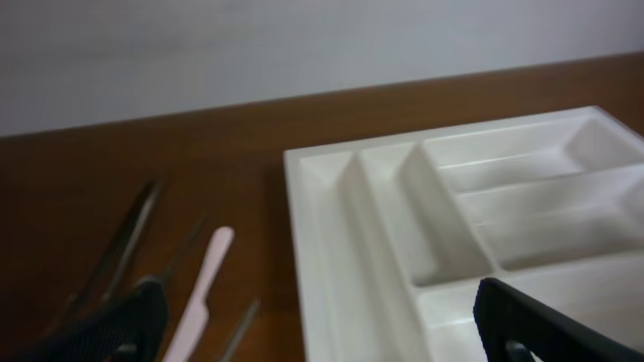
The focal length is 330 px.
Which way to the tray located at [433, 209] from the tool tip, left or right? right
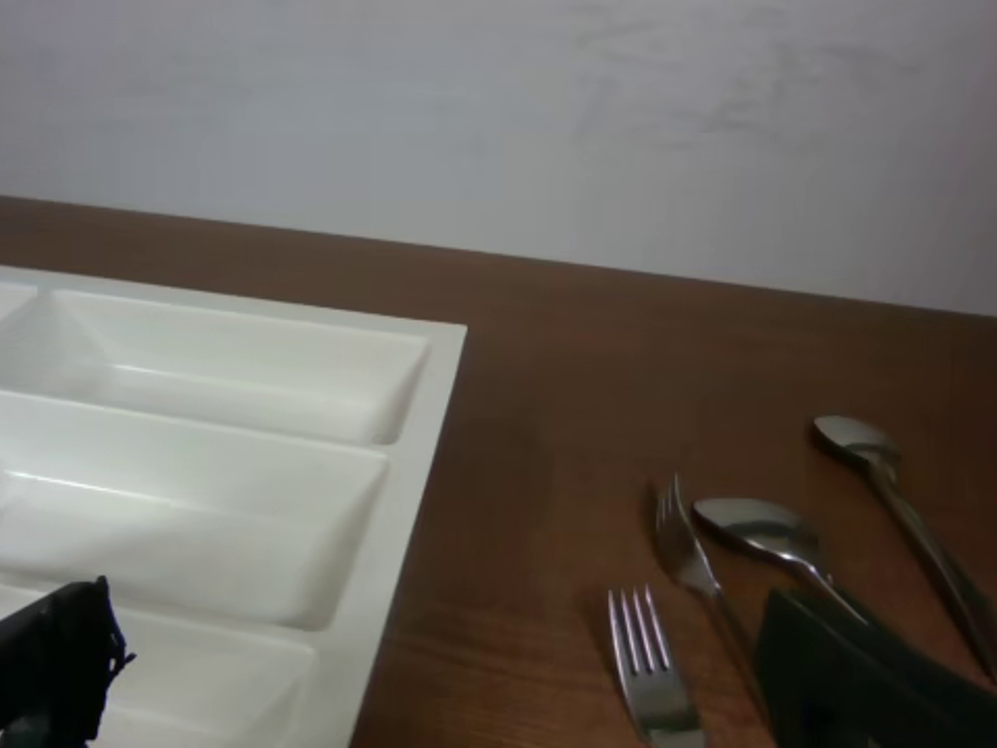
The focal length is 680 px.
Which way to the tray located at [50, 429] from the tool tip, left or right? left
